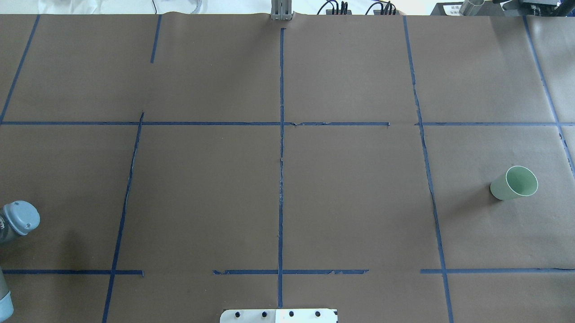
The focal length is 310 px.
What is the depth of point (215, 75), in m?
0.949
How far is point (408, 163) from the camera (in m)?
0.858
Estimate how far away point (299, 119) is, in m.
0.902
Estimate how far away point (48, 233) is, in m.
0.787
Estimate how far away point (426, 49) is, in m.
0.990
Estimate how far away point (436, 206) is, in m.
0.818
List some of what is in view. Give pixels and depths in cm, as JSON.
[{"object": "green plastic cup", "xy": [499, 189], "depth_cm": 79.0}, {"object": "small metal cup", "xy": [467, 8], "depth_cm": 107.8}, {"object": "aluminium frame post", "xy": [280, 10], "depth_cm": 99.0}, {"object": "white pedestal column with base", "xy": [255, 315], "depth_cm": 71.0}]
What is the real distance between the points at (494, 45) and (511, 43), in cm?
5.4
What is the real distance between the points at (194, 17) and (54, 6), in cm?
57.5
